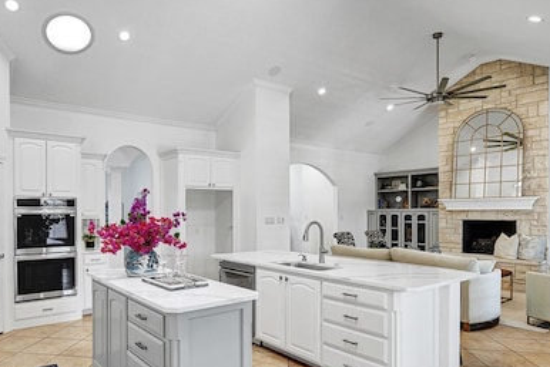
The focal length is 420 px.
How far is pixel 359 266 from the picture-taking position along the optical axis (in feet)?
11.7

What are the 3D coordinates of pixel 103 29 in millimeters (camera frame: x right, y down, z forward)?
(-1877, -1669, 4536)

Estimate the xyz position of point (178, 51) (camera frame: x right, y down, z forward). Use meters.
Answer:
(-1.19, -1.58, 5.17)

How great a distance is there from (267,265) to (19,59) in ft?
11.6

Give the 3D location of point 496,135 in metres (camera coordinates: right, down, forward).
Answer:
(3.86, -0.79, 8.19)

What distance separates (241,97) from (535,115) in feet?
16.3

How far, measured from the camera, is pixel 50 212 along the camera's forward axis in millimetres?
4400

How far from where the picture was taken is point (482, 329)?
483 cm

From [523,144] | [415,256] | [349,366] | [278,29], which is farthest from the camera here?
[523,144]

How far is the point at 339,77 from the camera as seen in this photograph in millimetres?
6876

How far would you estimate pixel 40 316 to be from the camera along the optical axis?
432cm

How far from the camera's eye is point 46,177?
4.42 m

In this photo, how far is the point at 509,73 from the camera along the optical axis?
8.16m

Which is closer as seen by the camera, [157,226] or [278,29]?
[157,226]

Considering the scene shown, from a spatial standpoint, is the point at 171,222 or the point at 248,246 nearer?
the point at 171,222

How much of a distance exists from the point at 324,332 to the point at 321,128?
5496 mm

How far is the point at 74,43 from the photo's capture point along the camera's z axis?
467 centimetres

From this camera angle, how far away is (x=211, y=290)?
7.81 feet

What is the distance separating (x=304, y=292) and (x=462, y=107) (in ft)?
21.6

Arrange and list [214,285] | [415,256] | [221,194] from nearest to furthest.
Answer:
1. [214,285]
2. [415,256]
3. [221,194]

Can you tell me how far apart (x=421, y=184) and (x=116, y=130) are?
22.1 ft

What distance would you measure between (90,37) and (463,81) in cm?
711
